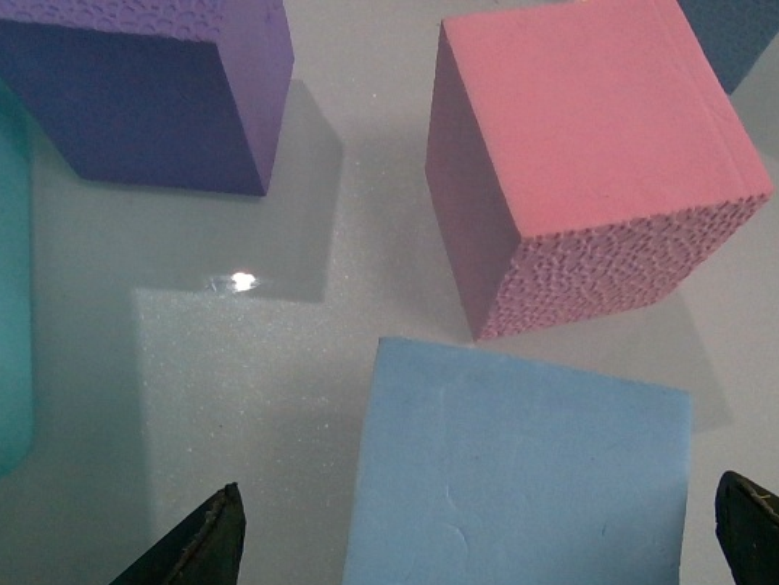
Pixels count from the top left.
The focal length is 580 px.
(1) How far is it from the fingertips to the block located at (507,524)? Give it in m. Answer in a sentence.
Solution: The straight-line distance between the gripper tips and the block located at (507,524) is 0.011 meters.
